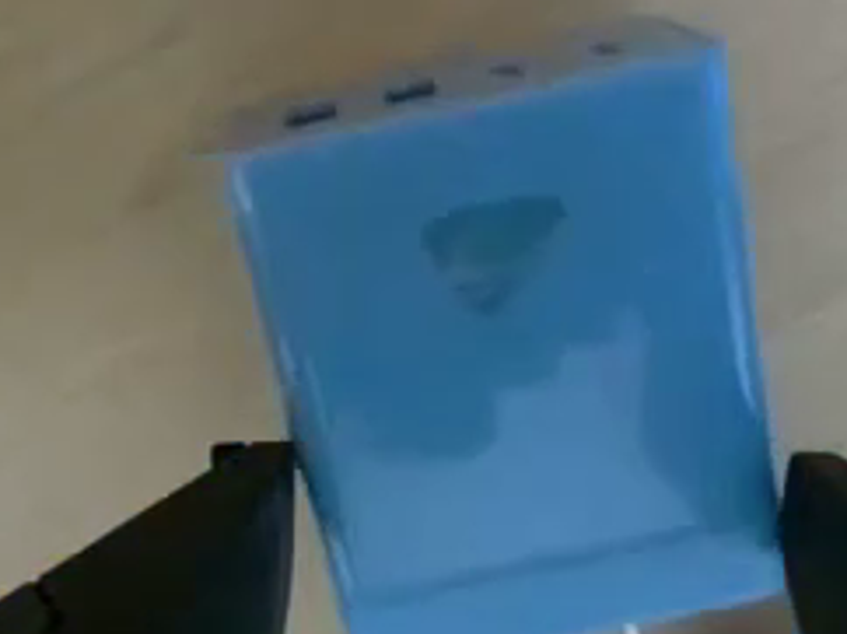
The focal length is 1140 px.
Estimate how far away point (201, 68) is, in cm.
11.8
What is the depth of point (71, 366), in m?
0.13
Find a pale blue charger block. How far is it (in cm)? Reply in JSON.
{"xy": [509, 373], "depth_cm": 10.5}
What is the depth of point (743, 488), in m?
0.11
